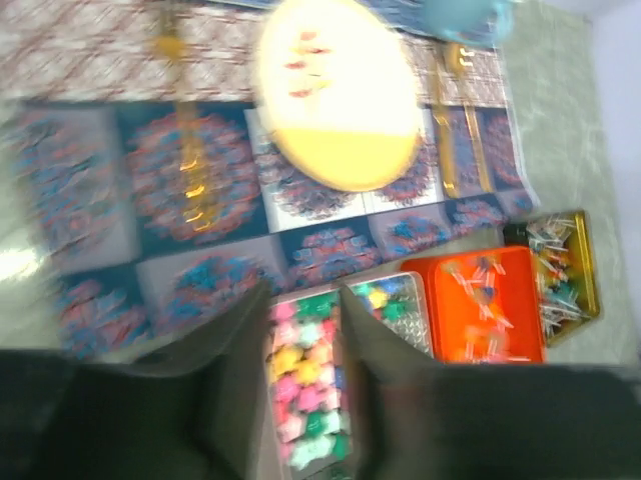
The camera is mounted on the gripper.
Q1. Can you measure the spot at pixel (125, 149) to the spot at pixel (337, 431), in mm? Just the number.
A1. 304

Q2. Which has more distance from the camera: the spot at pixel (125, 149) or the spot at pixel (351, 279)?
A2. spot at pixel (351, 279)

Q3. In this picture, how far from the camera is the spot at pixel (172, 127), in mm? Just the number.
A3. 315

Q4. 200 mm: is the spot at pixel (337, 431) farther than that from the camera?
A4. Yes.

